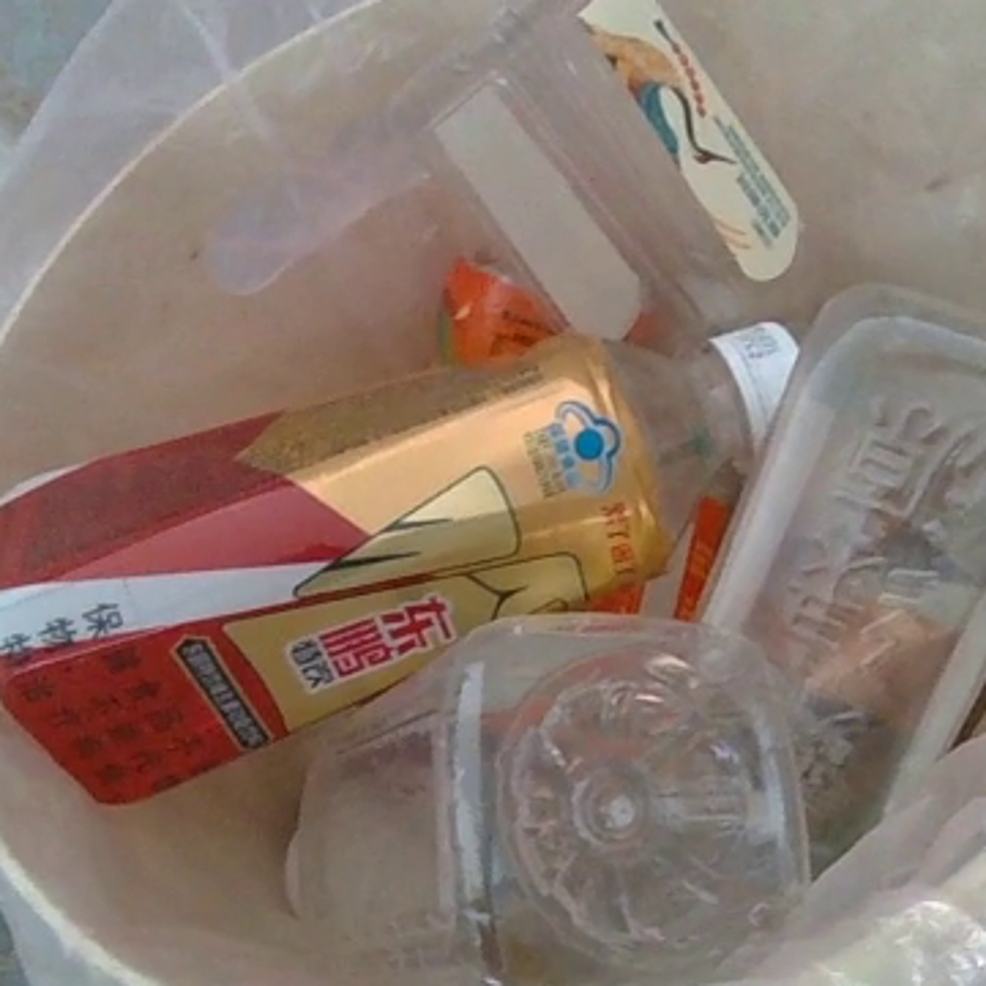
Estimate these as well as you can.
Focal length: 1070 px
Moving straight along its axis, the tool tip reaches the level of the bin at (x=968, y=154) after 19 centimeters.
To bring the tool in line with the bin, nudge it right.
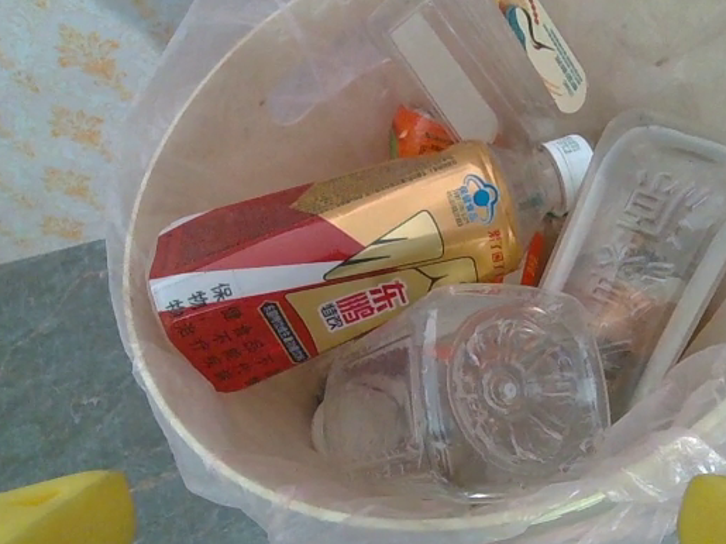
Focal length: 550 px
Moving straight along its axis, the tool tip reaches the level of the bin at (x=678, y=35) after 19 centimeters.
To bring the tool in line with the bin, nudge it right.
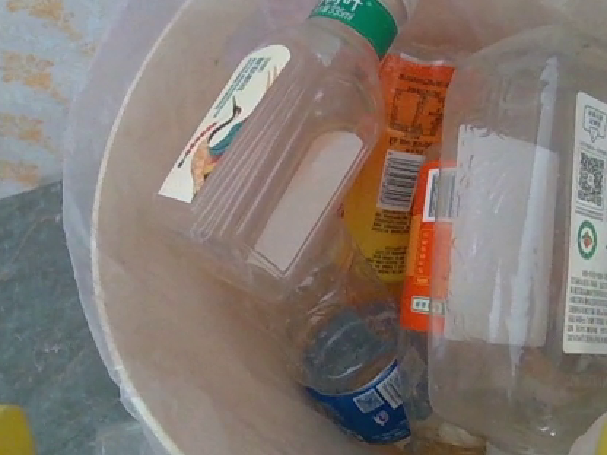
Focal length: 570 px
Moving straight along its axis, the tool tip reaches the level of the green label at (x=353, y=6) after 19 centimeters.
To bring the tool in line with the white barcode label at (x=401, y=166), nudge it right.
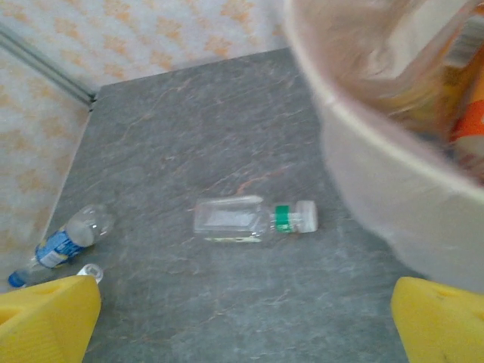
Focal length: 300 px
Moving straight along its axis, the tool tip reaches the level of the white barcode label at (x=470, y=41) after 16 centimeters.
To bring the tool in line with the green label at (x=283, y=224), nudge it right.
